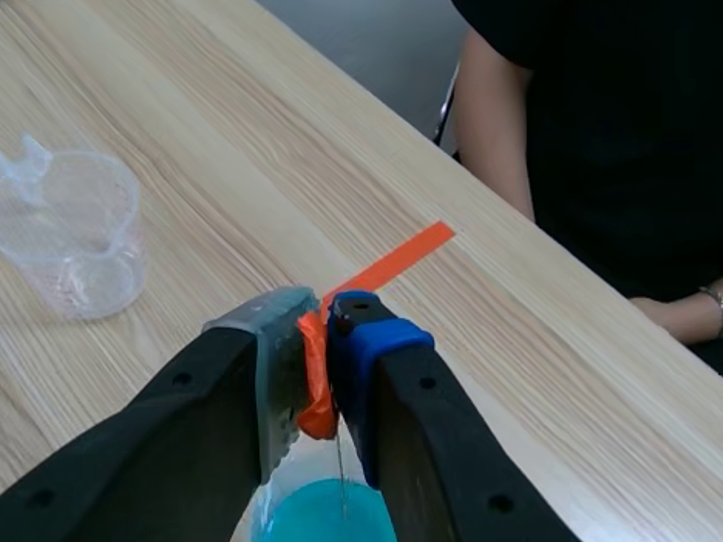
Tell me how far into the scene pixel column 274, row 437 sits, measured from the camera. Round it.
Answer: 11 centimeters
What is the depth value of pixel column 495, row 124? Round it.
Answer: 68 centimeters
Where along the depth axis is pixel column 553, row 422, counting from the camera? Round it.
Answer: 42 centimeters
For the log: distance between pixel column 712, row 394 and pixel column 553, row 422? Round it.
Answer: 13 centimeters
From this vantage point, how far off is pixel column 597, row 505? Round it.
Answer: 38 centimeters
